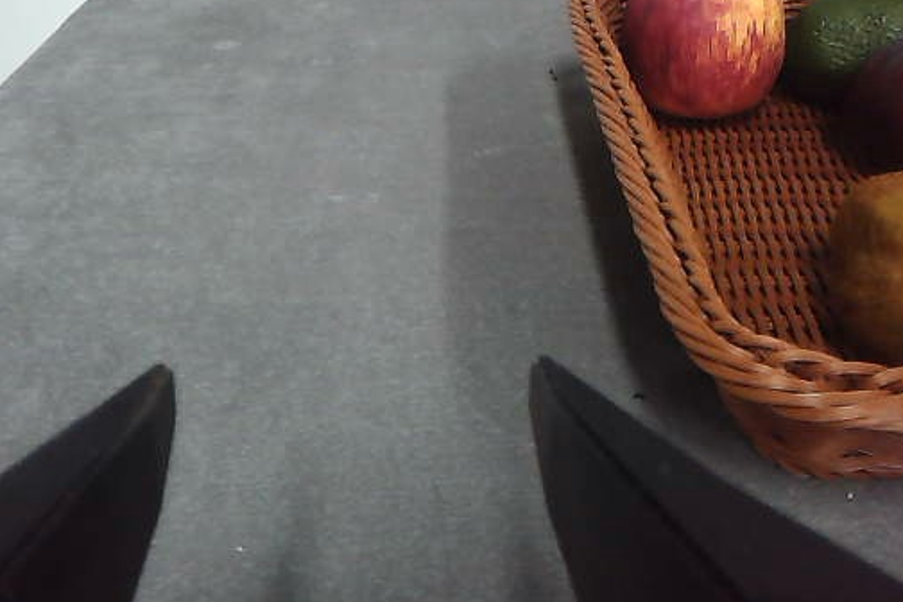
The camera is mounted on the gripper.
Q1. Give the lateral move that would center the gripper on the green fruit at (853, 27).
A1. Looks like 22.0cm right.

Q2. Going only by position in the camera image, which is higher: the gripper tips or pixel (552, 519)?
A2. The gripper tips are higher in the camera image.

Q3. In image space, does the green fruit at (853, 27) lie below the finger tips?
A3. No.

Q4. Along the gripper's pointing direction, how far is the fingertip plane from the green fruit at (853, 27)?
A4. About 26.0cm.

